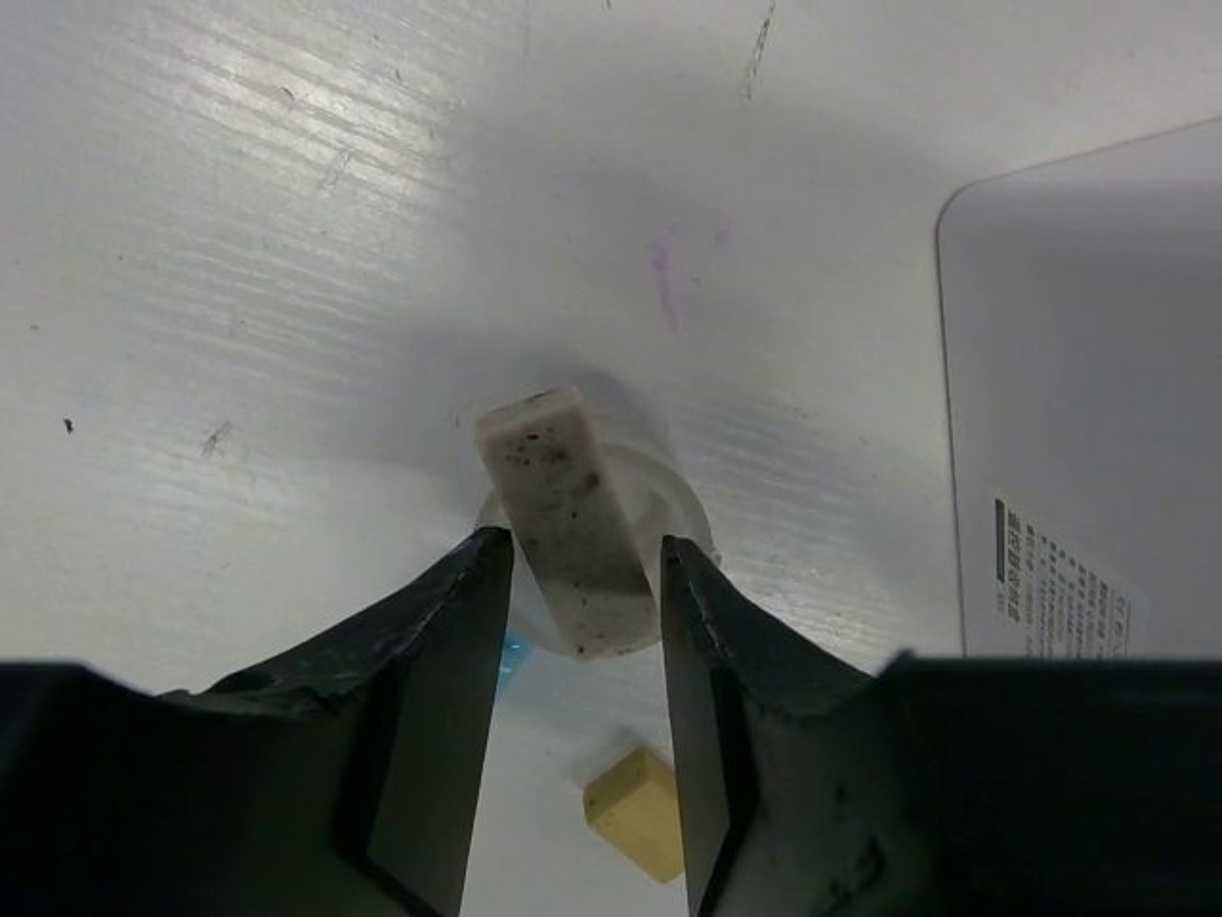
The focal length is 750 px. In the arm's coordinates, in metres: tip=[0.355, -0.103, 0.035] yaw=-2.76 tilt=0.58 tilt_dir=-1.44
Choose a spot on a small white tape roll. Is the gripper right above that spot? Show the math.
Small white tape roll: pixel (564, 497)
Where the gripper would land: (580, 549)
Gap right in the image ≈ -0.003 m
Gap up in the image ≈ 0.013 m
Image right, in the arm's axes = (cos(yaw), sin(yaw)) = (cos(-2.76), sin(-2.76)) = (-0.928, -0.372)
Image up, in the arm's axes = (-sin(yaw), cos(yaw)) = (0.372, -0.928)
Move = gap right × image right + gap up × image up = -0.003 × (-0.928, -0.372) + 0.013 × (0.372, -0.928) = (0.008, -0.011) m
New position = tip + move = (0.355, -0.103) + (0.008, -0.011) = (0.363, -0.114) m
Length of the move = √(0.008² + (-0.011)²) = 0.014 m
Lined up (within 0.02 m)? 0.014 < 0.02, so yes
